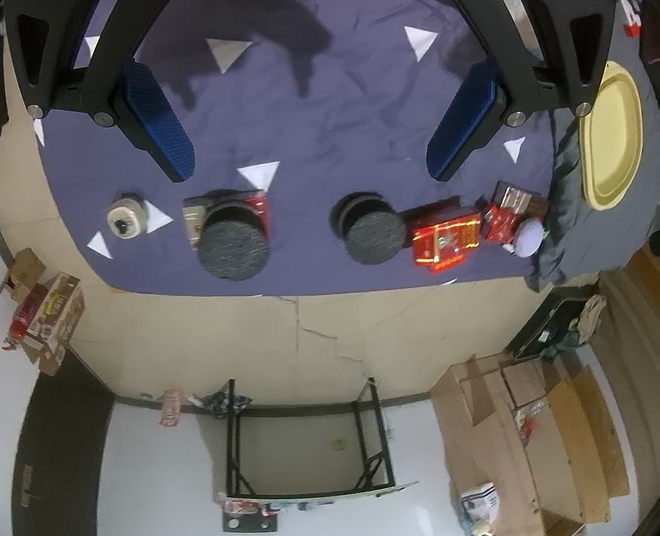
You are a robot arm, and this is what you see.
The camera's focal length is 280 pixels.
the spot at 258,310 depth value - 109 cm.
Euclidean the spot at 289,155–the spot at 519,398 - 204 cm.
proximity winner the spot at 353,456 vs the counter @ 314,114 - The counter @ 314,114.
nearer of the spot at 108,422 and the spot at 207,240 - The spot at 207,240.
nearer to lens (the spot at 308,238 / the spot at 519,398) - The spot at 308,238.
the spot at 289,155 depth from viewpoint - 28 cm.
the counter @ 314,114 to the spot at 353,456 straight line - 193 cm.
